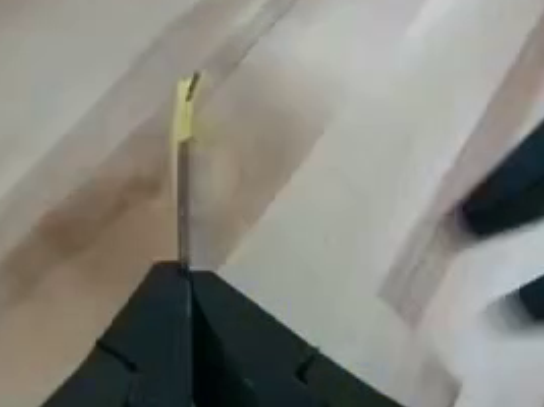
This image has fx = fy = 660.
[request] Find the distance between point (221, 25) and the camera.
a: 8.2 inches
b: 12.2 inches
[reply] a
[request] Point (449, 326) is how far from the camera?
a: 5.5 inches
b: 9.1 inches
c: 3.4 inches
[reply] b
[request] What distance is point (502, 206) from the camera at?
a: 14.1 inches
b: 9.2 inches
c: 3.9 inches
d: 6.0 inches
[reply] d
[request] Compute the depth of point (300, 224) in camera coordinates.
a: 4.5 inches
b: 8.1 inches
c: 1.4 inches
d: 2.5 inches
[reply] b
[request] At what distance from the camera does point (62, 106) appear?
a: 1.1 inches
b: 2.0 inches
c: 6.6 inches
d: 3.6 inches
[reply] c
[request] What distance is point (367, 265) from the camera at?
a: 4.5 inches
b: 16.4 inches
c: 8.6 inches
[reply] c
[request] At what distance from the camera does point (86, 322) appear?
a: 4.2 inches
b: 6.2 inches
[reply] b
